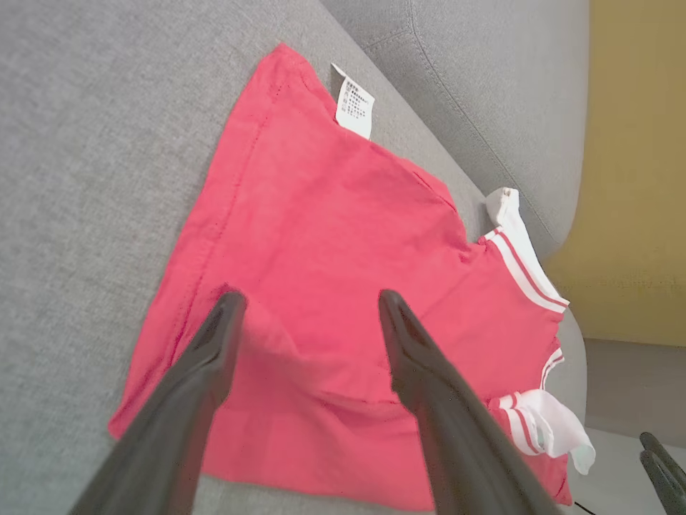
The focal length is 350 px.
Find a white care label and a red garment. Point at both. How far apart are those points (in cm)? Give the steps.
White care label: at (355, 101), depth ≈ 23.0 cm
Red garment: at (324, 224), depth ≈ 19.7 cm
Offset in the image plane ≈ 8.9 cm
Depth offset = 23.0 - 19.7 = 3.3 cm
Straight-line distance = √(offset in the image plane² + depth offset²) = √(8.9² + 3.3²) = 9.5 cm
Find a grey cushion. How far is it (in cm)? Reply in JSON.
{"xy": [482, 59], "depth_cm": 40.3}
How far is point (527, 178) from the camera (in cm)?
49.3
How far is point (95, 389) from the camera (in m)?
0.130
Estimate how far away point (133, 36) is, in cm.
14.5
